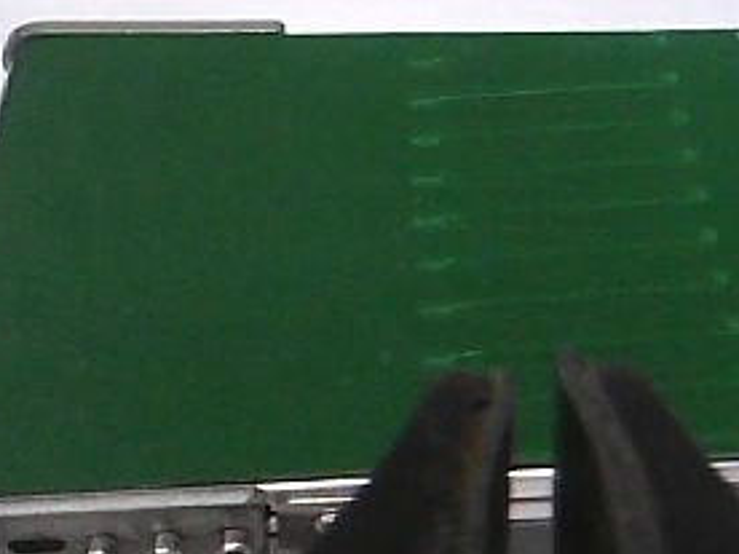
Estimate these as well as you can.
[INFO] camera depth of point [20, 236] (metres): 0.35
[INFO] camera-to-point [124, 140] distance (metres): 0.37
[INFO] sensor-to-point [14, 453] distance (metres): 0.31
[INFO] sensor-to-point [684, 314] distance (metres): 0.33
[INFO] straight-line distance point [684, 314] to point [298, 231] (metres): 0.10
[INFO] camera range to point [298, 231] (metres): 0.35
[INFO] point [30, 89] camera range (metres): 0.38
[INFO] depth reading for point [646, 268] (metres): 0.34
